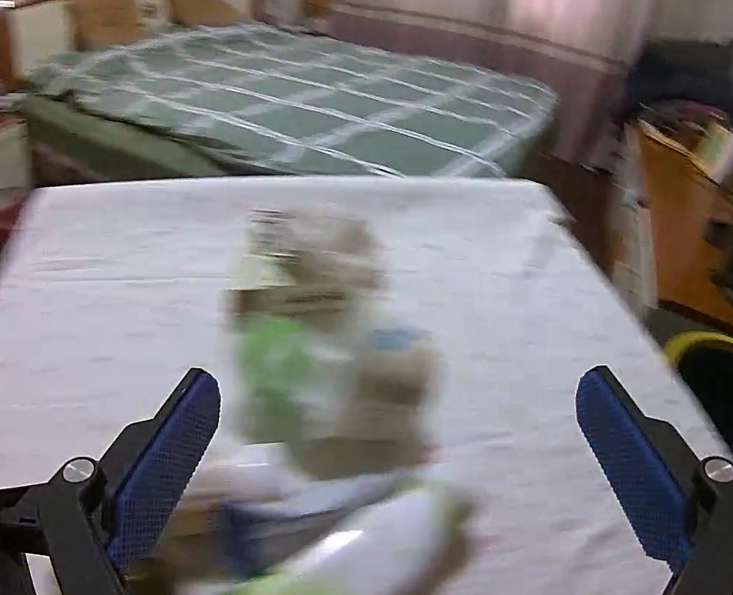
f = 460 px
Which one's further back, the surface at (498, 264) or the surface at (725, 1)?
the surface at (725, 1)

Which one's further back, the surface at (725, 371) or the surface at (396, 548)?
the surface at (725, 371)

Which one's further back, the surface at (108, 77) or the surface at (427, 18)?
the surface at (427, 18)

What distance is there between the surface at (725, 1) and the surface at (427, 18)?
213.9 cm

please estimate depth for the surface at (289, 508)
18.3 cm

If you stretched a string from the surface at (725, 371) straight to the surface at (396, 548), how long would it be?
53.1 cm

